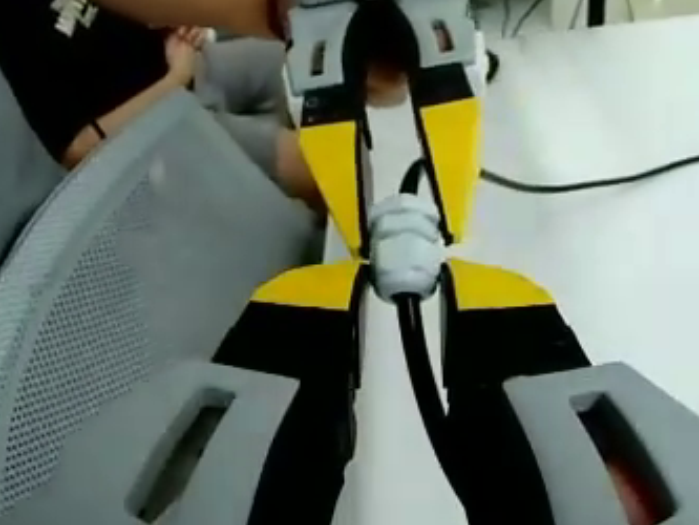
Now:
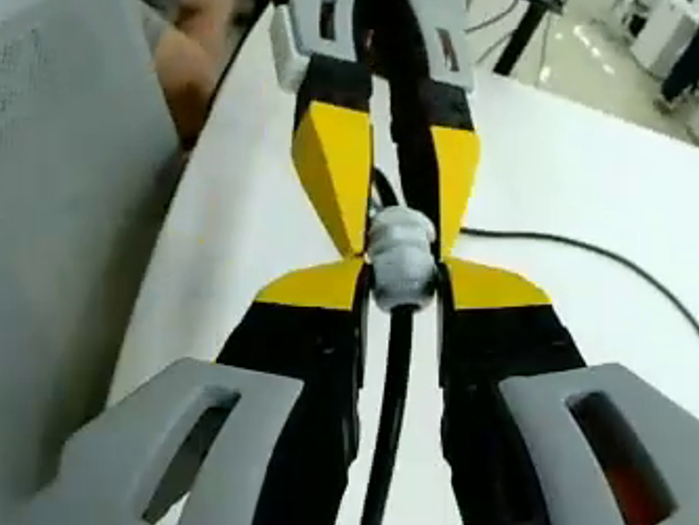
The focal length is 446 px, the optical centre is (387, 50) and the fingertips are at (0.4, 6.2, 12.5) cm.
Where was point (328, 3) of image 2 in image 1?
[319, 46]
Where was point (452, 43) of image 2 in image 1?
[448, 27]
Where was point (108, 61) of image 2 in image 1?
[215, 184]
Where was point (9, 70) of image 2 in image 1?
[132, 222]
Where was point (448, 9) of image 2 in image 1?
[442, 0]
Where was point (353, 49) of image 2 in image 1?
[341, 73]
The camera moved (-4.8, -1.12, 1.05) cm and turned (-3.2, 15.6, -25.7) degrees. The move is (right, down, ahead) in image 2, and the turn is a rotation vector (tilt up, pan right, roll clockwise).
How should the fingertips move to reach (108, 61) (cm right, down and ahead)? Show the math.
Match in image 1: (215, 184)
Lens distortion: too large to triangulate
Depth by eye ≈ 24.3 cm
Right of the camera ≈ -17.7 cm
Down from the camera ≈ 0.7 cm
Offset = (right, down, depth) - fingertips = (-17.7, 0.7, 24.3) - (0.4, 6.2, 12.5) = (-18.1, -5.5, 11.8) cm
Would the fingertips close on that exact spot? no
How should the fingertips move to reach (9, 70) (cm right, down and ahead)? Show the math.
Match in image 1: (132, 222)
Lens distortion: too large to triangulate
Depth by eye ≈ 16.7 cm
Right of the camera ≈ -19.3 cm
Down from the camera ≈ 1.0 cm
Offset = (right, down, depth) - fingertips = (-19.3, 1.0, 16.7) - (0.4, 6.2, 12.5) = (-19.7, -5.2, 4.2) cm
Would the fingertips close on that exact spot? no
